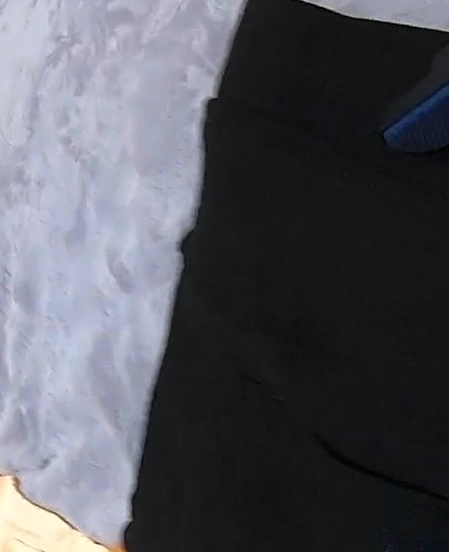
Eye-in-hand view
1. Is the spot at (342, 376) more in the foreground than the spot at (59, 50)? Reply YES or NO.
YES.
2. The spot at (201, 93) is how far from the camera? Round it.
Approx. 0.23 m.
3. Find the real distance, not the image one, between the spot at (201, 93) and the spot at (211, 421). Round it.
Approx. 0.16 m.
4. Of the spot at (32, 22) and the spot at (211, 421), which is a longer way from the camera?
The spot at (32, 22).
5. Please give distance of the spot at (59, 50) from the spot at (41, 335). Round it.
Approx. 0.23 m.
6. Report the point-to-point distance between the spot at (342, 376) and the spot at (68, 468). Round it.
Approx. 0.28 m.
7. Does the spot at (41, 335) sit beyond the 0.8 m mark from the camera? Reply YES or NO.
NO.
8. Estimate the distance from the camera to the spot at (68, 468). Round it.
Approx. 0.33 m.
